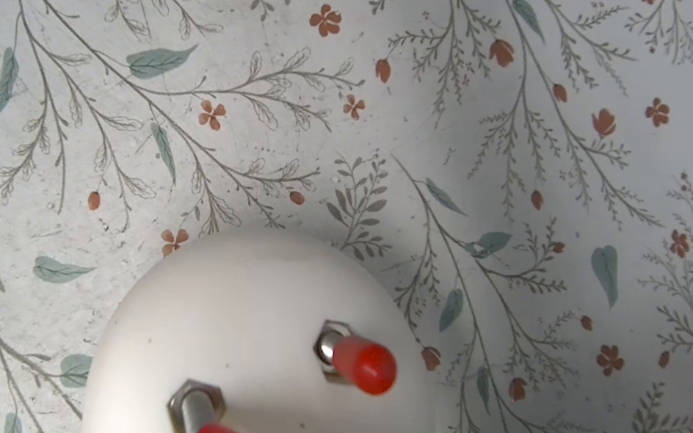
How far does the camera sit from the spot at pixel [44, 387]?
0.199 m
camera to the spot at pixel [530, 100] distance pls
0.308 m
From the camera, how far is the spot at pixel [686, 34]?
0.356 m
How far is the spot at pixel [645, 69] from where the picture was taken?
0.341 m
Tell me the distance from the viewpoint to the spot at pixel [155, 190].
0.224 m
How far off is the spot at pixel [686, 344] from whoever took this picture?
0.333 m
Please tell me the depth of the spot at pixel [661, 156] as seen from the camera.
0.339 m
